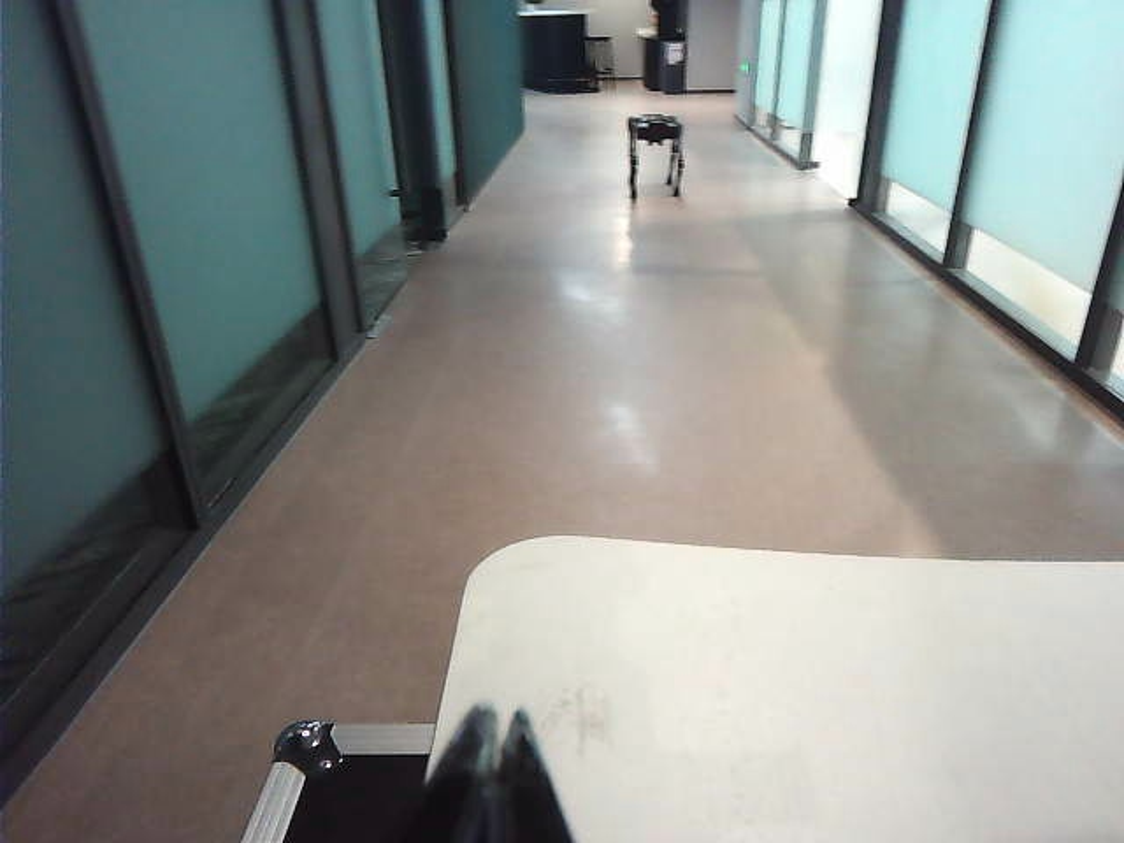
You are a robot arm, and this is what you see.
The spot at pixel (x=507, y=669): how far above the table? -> 0 millimetres.
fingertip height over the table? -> 166 millimetres.
